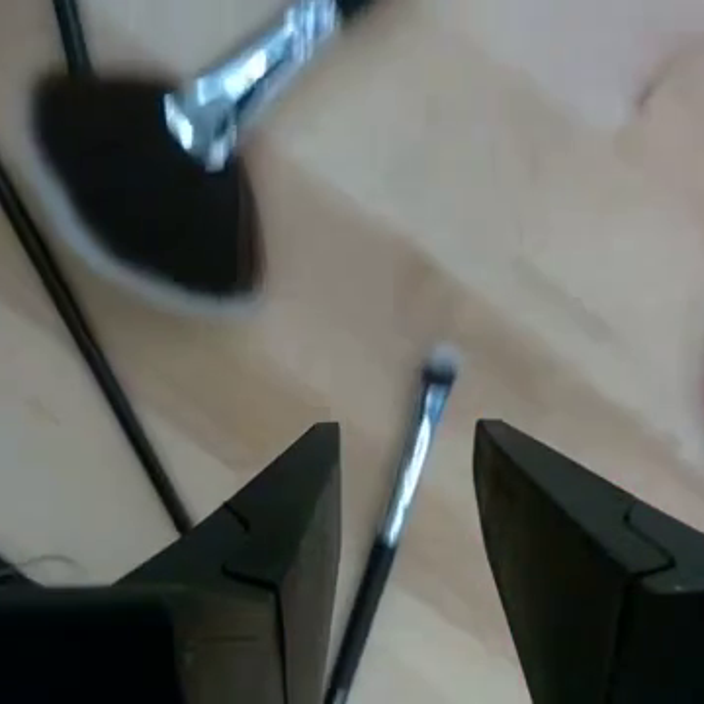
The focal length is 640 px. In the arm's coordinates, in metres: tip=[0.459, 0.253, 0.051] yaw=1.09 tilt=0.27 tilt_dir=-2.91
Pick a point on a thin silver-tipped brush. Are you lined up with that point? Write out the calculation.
Thin silver-tipped brush: pixel (407, 460)
Spot straight below the gripper: (443, 380)
Gap right in the image ≈ -0.009 m
Gap up in the image ≈ -0.024 m
Image right, in the arm's axes = (cos(yaw), sin(yaw)) = (cos(1.09), sin(1.09)) = (0.462, 0.887)
Image up, in the arm's axes = (-sin(yaw), cos(yaw)) = (-0.887, 0.462)
Move = gap right × image right + gap up × image up = -0.009 × (0.462, 0.887) + (-0.024) × (-0.887, 0.462) = (0.017, -0.019) m
New position = tip + move = (0.459, 0.253) + (0.017, -0.019) = (0.476, 0.234) m
Distance to move = √(0.017² + (-0.019)²) = 0.025 m
Lined up (within 0.02 m)? 0.025 ≥ 0.02, so no
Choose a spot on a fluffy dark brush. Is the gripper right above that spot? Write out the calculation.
Fluffy dark brush: pixel (159, 196)
Spot straight below the gripper: (443, 380)
Gap right in the image ≈ -0.073 m
Gap up in the image ≈ 0.050 m
Image right, in the arm's axes = (cos(yaw), sin(yaw)) = (cos(1.09), sin(1.09)) = (0.462, 0.887)
Image up, in the arm's axes = (-sin(yaw), cos(yaw)) = (-0.887, 0.462)
Move = gap right × image right + gap up × image up = -0.073 × (0.462, 0.887) + 0.050 × (-0.887, 0.462) = (-0.078, -0.042) m
New position = tip + move = (0.459, 0.253) + (-0.078, -0.042) = (0.381, 0.211) m
Distance to move = √((-0.078)² + (-0.042)²) = 0.089 m
Lined up (within 0.02 m)? 0.089 ≥ 0.02, so no
